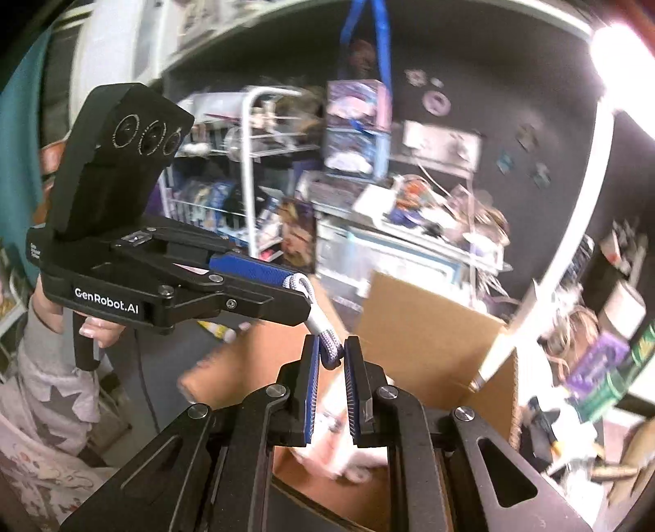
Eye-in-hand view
Which one is less deep in the scene, the spot at pixel (x=118, y=364) or the spot at pixel (x=207, y=111)?
Answer: Going with the spot at pixel (x=118, y=364).
Identify the one closer to the camera: the spot at pixel (x=538, y=242) or the spot at pixel (x=277, y=351).
Answer: The spot at pixel (x=277, y=351) is closer to the camera.
How far away does the spot at pixel (x=494, y=327) sit from the point where this was shot in mm?
Answer: It's about 178 mm away.
Need depth of the spot at pixel (x=139, y=253) from the camera. Use mm.
Answer: I'd say 81 mm.
Guess how far the spot at pixel (x=394, y=141) is from the lens. Use mm.
Answer: That's 464 mm.
Measure the straight-line distance from the spot at pixel (x=394, y=141) to the spot at pixel (x=207, y=111). Use mm.
Answer: I'd say 382 mm.
